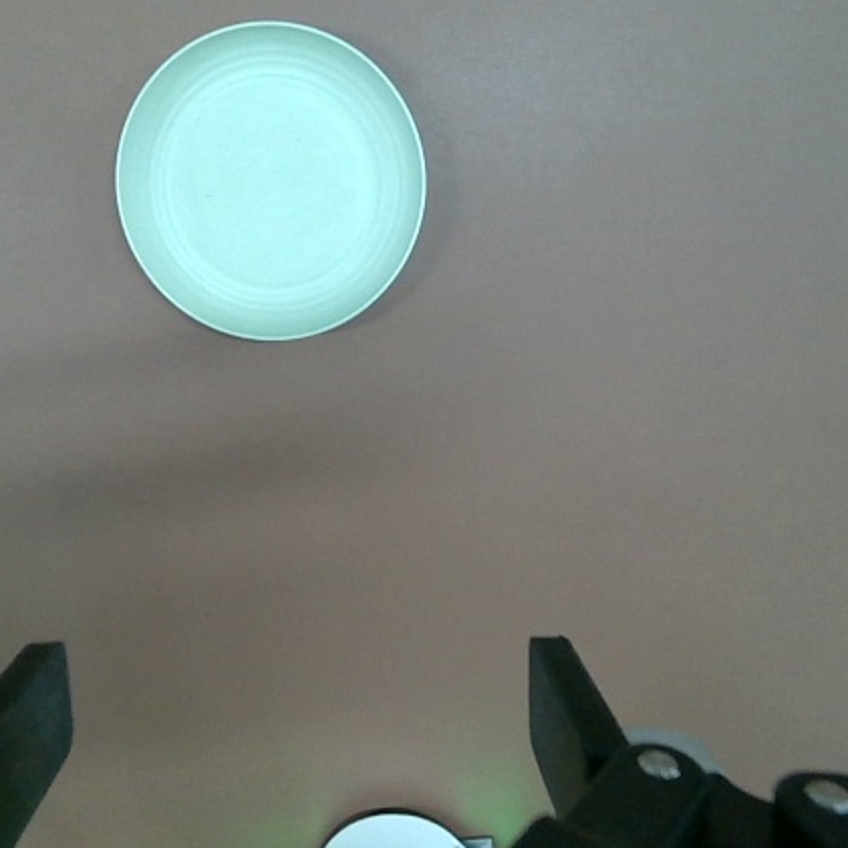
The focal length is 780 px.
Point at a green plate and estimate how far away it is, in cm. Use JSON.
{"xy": [268, 178], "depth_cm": 57.9}
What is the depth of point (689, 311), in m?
0.594
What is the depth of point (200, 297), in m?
0.590
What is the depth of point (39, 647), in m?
0.143
